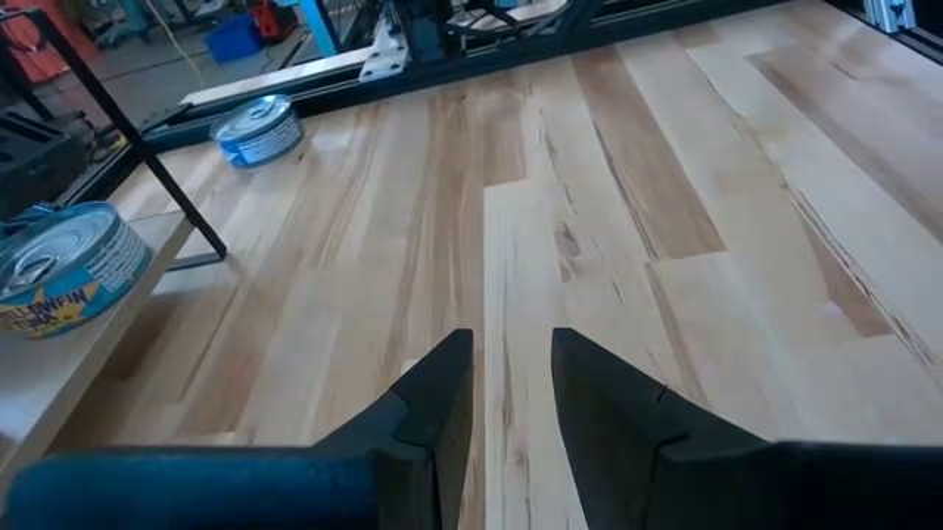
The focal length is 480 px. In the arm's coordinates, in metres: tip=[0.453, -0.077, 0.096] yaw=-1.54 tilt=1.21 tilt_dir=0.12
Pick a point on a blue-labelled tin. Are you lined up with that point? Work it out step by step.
Blue-labelled tin: pixel (77, 258)
Where the gripper would land if lowered straight down: (571, 527)
Error right in the picture: about -0.238 m
Error up in the picture: about 0.129 m
Picture right, in the arm's axes = (cos(yaw), sin(yaw)) = (cos(-1.54), sin(-1.54)) = (0.031, -1.000)
Picture up, in the arm's axes = (-sin(yaw), cos(yaw)) = (1.000, 0.031)
Move = error right * picture right + error up * picture up = -0.238 * (0.031, -1.000) + 0.129 * (1.000, 0.031) = (0.122, 0.242) m
Goal = tip + move = (0.453, -0.077) + (0.122, 0.242) = (0.575, 0.165) m
Length of the move = sqrt(0.122^2 + 0.242^2) = 0.271 m
Lined up (within 0.02 m)? 0.271 >= 0.02, so no
